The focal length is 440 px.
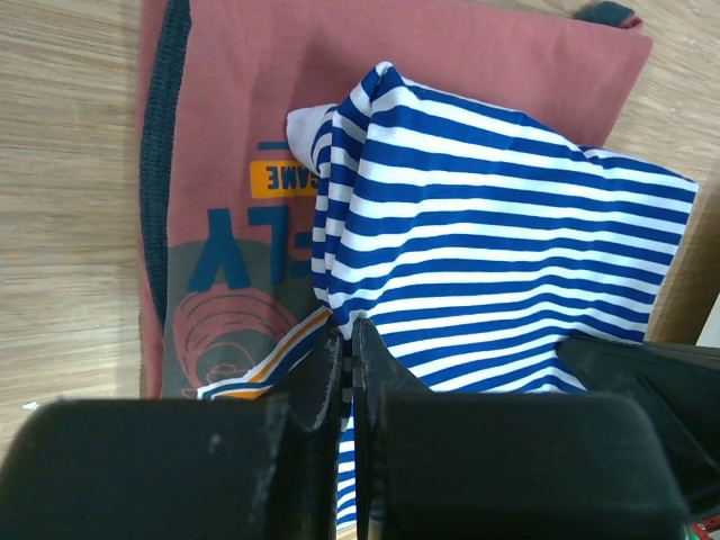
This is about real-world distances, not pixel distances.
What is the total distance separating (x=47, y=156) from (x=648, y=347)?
0.250 m

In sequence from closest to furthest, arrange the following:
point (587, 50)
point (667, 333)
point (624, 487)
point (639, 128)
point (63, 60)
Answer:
1. point (624, 487)
2. point (63, 60)
3. point (587, 50)
4. point (639, 128)
5. point (667, 333)

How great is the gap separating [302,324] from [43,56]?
0.113m

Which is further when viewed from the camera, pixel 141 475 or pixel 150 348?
pixel 150 348

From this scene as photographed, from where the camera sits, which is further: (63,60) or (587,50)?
(587,50)

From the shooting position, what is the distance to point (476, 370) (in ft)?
0.688

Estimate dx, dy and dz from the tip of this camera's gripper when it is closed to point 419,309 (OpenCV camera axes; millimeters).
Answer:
(27, -3, 29)

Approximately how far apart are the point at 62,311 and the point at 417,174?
127 mm

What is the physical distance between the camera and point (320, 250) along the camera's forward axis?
14.1 centimetres

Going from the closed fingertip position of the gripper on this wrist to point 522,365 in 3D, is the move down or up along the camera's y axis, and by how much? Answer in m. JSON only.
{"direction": "down", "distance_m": 0.029}

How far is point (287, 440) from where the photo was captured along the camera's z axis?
4.2cm

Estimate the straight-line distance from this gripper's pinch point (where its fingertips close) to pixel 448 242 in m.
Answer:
0.054

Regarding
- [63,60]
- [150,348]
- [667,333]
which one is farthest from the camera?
[667,333]

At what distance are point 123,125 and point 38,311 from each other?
2.65 inches

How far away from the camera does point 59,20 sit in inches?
4.79

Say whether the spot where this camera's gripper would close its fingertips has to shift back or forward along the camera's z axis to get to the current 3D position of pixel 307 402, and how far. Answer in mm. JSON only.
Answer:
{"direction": "back", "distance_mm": 72}

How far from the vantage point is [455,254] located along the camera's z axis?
0.586 ft

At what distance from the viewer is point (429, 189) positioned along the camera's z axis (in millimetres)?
154

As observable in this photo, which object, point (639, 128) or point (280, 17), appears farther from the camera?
point (639, 128)

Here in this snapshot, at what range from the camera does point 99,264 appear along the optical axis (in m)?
0.149

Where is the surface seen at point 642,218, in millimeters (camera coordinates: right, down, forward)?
(130, -25, 202)

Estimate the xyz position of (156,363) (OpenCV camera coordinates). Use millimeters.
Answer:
(-75, 34, 161)

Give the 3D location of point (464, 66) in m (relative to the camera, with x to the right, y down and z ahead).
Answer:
(0.041, -0.081, 0.174)

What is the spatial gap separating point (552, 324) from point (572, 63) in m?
0.123

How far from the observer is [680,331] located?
0.455 m

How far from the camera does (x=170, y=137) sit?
0.439ft

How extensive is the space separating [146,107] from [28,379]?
10.1 cm
